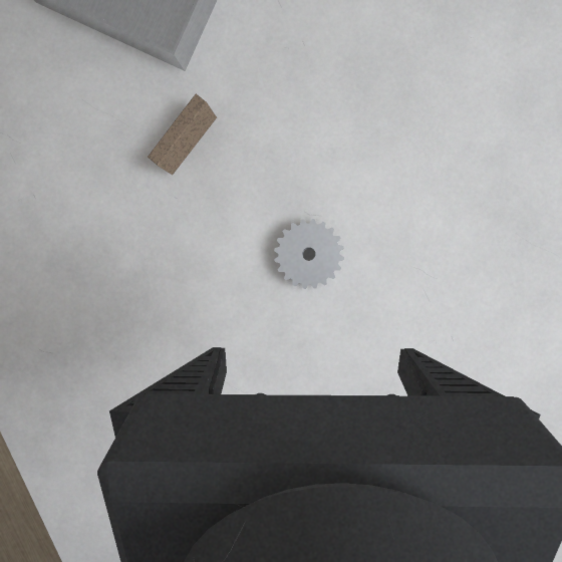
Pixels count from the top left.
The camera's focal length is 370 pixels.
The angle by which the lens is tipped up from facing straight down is 6 degrees.
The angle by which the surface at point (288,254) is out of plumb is 90 degrees.
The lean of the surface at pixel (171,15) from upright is 90 degrees.
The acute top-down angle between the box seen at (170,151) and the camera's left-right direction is 50 degrees.
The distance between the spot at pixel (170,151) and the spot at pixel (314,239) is 13.2 cm.
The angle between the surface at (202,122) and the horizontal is 90 degrees.
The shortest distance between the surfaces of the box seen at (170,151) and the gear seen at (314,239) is 10.6 cm.
